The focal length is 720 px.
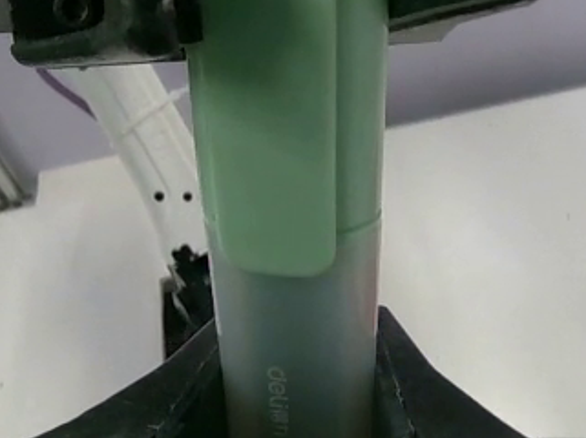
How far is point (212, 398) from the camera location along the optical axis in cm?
10.4

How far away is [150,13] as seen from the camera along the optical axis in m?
0.066

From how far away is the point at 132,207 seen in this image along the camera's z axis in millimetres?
767

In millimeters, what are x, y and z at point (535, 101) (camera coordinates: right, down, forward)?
(266, -129, 772)

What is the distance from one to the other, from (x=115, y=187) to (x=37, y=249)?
10.4cm

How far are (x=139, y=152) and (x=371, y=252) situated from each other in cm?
41.4

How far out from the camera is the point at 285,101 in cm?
8.5

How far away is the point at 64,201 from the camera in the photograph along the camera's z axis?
2.609 ft

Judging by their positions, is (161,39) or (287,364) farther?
(287,364)

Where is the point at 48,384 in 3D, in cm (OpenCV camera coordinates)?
(-21.4, 14.5, 63.9)

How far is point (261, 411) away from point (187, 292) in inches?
15.77

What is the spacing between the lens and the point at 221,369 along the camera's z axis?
4.34 inches

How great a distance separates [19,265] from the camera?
744mm

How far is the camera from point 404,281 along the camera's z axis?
644mm

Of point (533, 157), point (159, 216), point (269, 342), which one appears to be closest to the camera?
point (269, 342)

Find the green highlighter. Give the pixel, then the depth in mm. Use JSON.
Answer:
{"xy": [282, 216], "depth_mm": 94}

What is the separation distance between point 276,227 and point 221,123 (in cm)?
1.6
